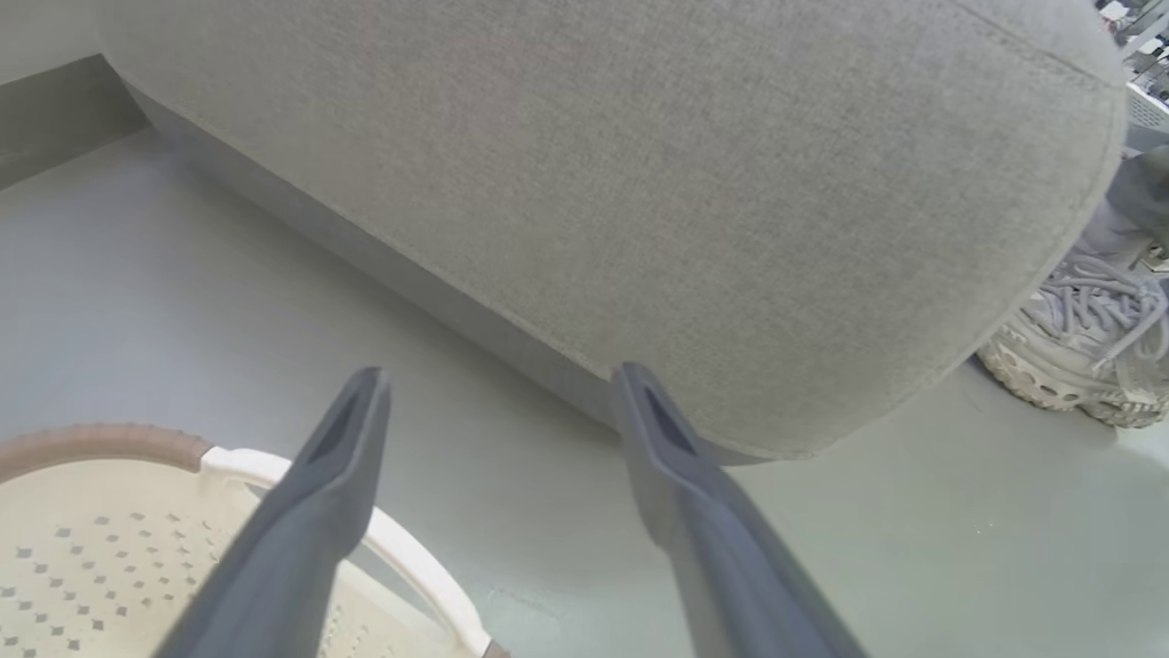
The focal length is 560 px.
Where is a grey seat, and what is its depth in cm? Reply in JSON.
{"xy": [637, 135], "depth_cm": 23.3}
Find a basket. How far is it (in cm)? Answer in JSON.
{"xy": [10, 591], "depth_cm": 19.2}
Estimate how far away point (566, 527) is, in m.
0.383
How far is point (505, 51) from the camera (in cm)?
23.5
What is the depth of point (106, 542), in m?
0.201
